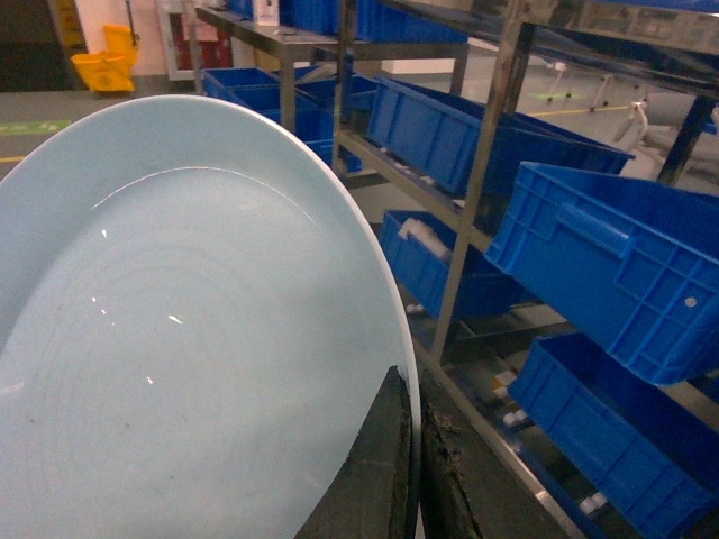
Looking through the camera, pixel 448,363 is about 119 cm away.
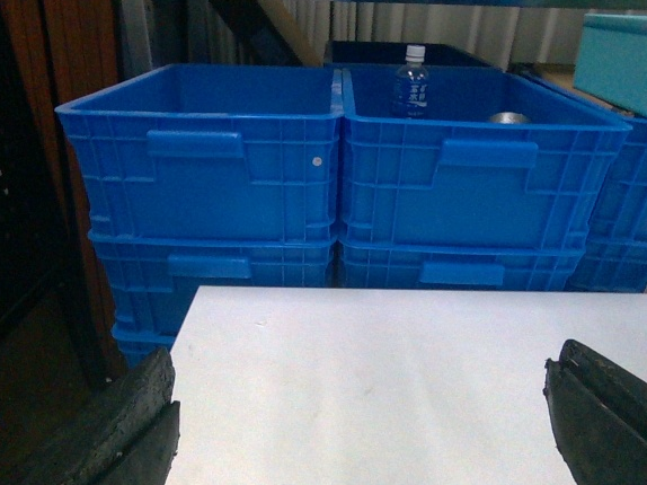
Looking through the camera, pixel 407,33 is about 196 cm away.
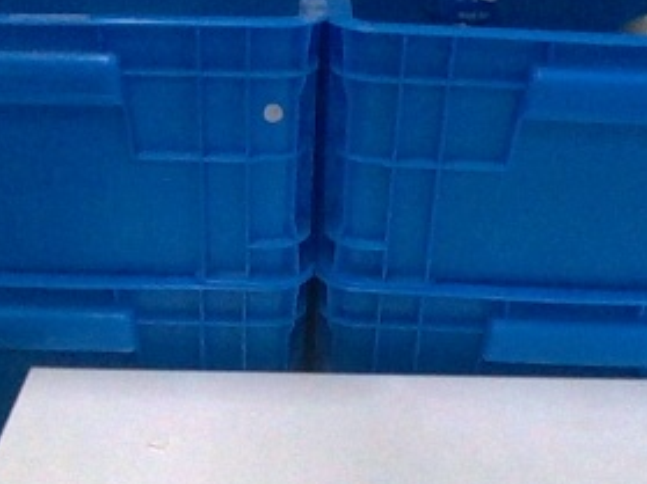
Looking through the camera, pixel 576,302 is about 57 cm away.
